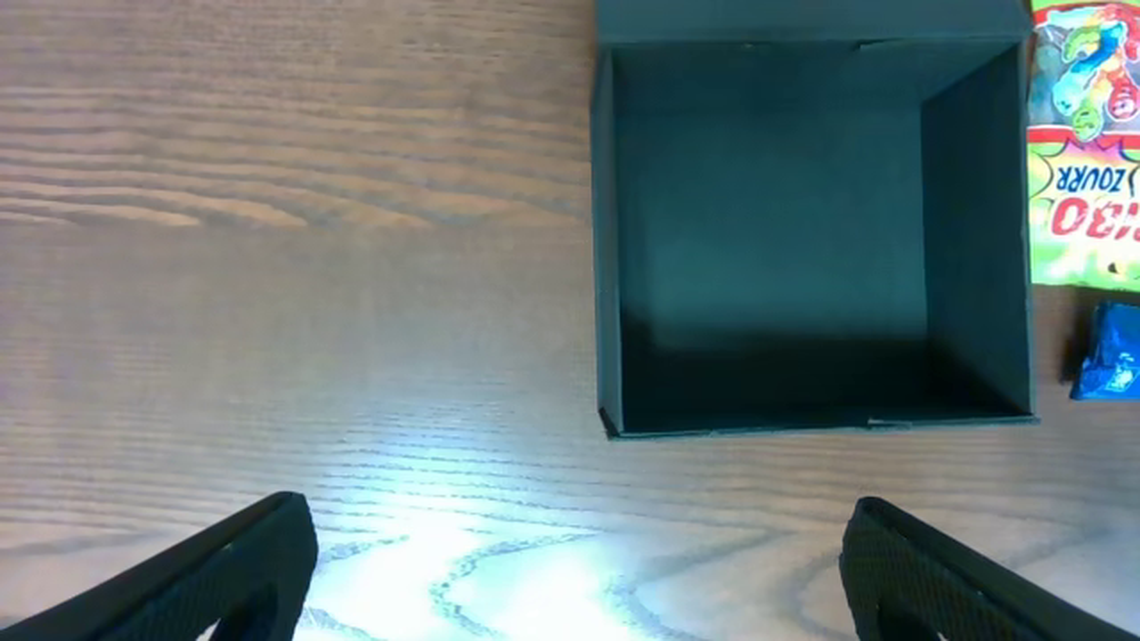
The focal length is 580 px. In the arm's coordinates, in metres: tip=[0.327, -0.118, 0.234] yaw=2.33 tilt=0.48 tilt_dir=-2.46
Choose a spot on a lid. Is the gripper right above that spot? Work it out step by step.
Lid: at (702, 27)
Going straight down, the gripper lands at: (554, 387)
Error right in the image ~ 0.066 m
Error up in the image ~ 0.172 m
Image right, in the arm's axes = (cos(yaw), sin(yaw)) = (cos(2.33), sin(2.33)) = (-0.688, 0.725)
Image up, in the arm's axes = (-sin(yaw), cos(yaw)) = (-0.725, -0.688)
Move = error right * image right + error up * image up = 0.066 * (-0.688, 0.725) + 0.172 * (-0.725, -0.688) = (-0.170, -0.070) m
New position = tip + move = (0.327, -0.118) + (-0.170, -0.070) = (0.157, -0.188) m
Distance to move = sqrt((-0.170)**2 + (-0.070)**2) = 0.184 m
Lined up (within 0.02 m)? 0.184 >= 0.02, so no
